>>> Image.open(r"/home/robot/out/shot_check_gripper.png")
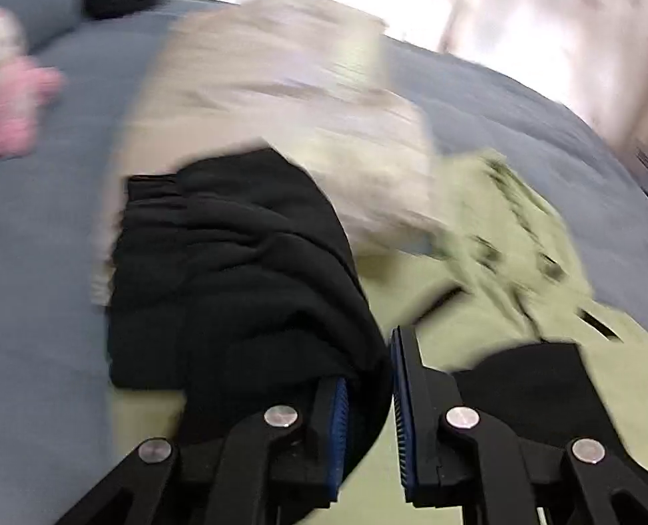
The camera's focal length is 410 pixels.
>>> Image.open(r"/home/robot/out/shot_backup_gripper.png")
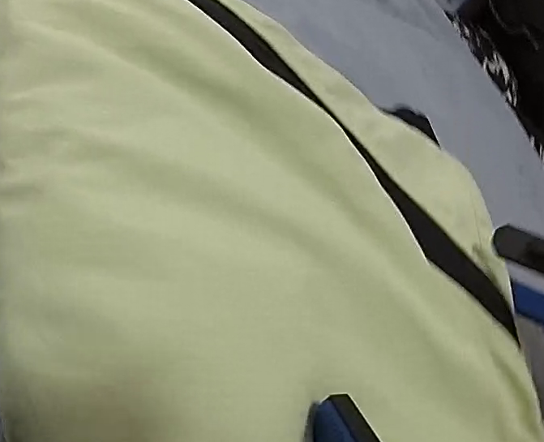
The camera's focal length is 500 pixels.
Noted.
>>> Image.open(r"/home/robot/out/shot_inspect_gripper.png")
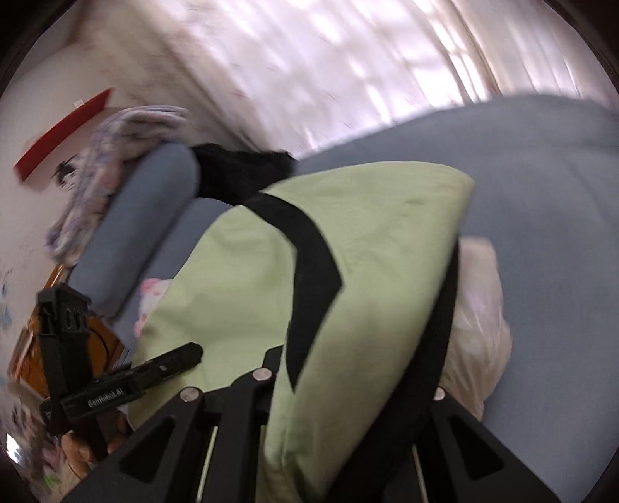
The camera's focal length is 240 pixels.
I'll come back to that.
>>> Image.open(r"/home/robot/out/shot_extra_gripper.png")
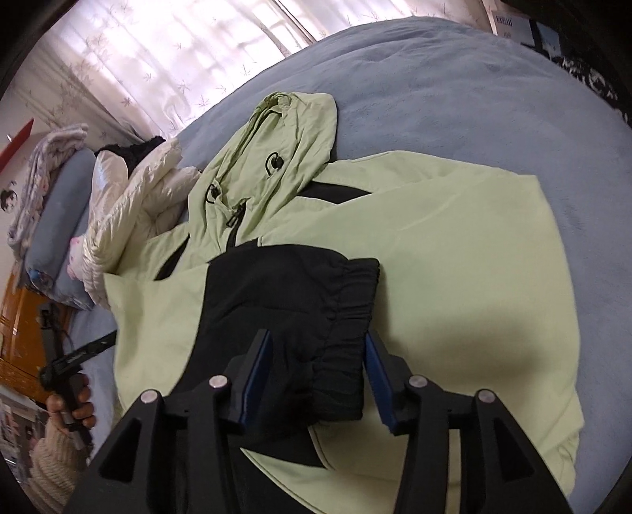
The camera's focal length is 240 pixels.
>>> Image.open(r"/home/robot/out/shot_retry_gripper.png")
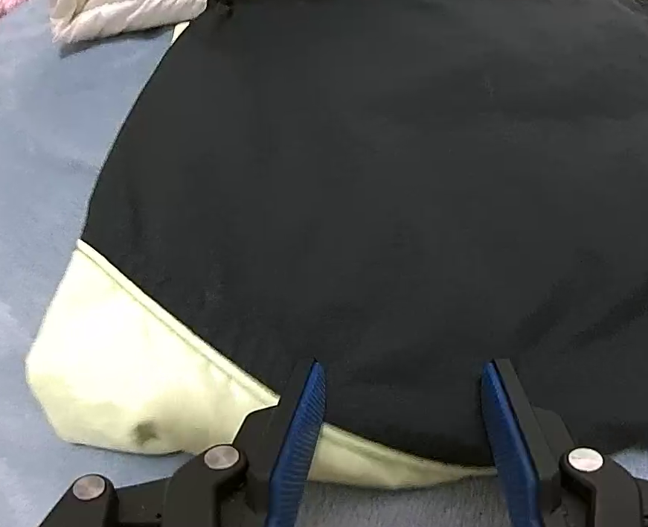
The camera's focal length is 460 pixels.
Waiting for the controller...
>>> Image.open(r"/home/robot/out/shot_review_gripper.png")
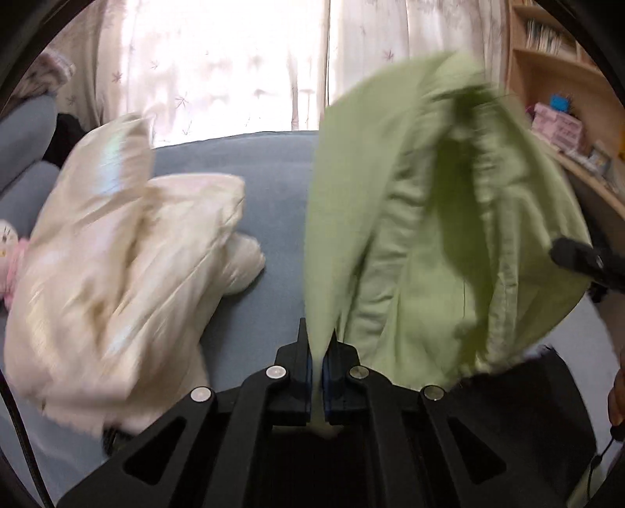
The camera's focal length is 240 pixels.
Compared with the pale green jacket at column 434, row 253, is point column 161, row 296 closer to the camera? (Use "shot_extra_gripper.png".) No
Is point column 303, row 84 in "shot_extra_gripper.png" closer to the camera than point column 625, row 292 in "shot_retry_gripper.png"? No
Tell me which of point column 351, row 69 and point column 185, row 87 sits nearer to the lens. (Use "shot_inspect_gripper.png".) point column 351, row 69
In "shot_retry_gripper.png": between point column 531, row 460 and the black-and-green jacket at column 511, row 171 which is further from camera black-and-green jacket at column 511, row 171
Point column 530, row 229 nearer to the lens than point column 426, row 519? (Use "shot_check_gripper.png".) No
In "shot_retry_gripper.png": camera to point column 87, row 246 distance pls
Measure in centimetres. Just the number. 15.5
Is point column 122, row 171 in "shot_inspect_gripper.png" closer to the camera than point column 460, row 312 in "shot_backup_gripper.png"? No
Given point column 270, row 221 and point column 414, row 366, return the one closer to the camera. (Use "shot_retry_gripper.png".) point column 414, row 366
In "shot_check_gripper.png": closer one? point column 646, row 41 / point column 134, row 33 point column 134, row 33
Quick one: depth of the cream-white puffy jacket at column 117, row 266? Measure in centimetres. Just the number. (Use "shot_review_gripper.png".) 10.9
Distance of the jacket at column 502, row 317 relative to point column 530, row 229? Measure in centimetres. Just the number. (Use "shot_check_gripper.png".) 17.9
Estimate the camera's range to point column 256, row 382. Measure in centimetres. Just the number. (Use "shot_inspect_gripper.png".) 7.8
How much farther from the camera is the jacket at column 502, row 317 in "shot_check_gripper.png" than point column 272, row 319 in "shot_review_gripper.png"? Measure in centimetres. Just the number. 12.2
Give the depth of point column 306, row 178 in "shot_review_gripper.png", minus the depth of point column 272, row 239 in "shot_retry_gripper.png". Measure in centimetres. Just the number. 35.7
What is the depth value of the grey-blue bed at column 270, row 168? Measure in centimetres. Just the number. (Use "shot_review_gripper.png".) 53.8
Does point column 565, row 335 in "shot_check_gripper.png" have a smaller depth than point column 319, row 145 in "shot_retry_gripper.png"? No
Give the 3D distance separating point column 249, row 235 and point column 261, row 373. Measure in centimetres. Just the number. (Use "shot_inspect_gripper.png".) 14.5
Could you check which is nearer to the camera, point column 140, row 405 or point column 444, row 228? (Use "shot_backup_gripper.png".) point column 140, row 405
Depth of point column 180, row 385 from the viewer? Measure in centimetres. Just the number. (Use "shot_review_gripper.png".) 14.0
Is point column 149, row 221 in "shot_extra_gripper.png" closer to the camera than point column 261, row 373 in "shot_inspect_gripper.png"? No
